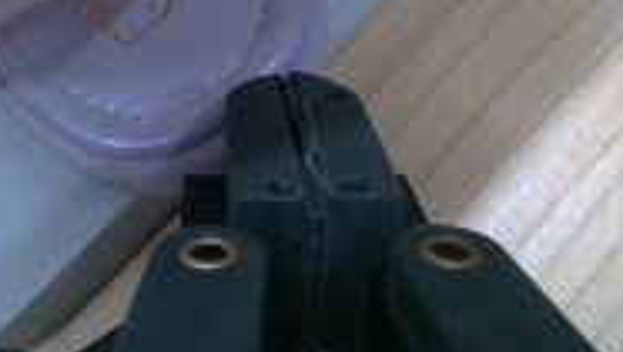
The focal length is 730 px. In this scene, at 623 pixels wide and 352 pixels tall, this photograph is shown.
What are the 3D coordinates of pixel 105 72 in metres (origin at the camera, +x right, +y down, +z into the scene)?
(-0.031, -0.016, 0.107)

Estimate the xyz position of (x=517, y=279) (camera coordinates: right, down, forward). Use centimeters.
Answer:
(1.8, 0.9, 6.9)

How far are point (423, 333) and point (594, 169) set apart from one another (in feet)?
0.236

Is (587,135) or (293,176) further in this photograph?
(587,135)

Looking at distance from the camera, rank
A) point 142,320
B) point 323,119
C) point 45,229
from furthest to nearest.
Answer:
point 45,229, point 323,119, point 142,320

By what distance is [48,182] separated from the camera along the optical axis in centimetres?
12.5

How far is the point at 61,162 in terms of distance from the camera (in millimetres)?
126

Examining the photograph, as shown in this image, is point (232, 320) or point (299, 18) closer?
point (232, 320)

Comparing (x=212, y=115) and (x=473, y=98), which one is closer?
(x=212, y=115)

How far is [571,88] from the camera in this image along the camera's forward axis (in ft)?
0.430

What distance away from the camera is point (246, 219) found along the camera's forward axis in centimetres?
7.6

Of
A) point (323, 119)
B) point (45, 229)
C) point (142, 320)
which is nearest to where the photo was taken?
point (142, 320)

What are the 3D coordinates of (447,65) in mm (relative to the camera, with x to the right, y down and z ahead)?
(24, -20, 135)

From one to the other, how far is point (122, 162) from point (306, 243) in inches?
1.44

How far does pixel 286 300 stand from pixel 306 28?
45 mm

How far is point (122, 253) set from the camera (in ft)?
0.414

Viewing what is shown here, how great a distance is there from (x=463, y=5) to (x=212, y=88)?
0.060 metres

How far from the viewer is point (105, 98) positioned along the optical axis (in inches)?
4.14

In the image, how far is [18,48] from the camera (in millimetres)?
120

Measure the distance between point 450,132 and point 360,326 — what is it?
0.192 ft

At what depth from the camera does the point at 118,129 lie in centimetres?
10.1

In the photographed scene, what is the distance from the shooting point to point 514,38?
136mm
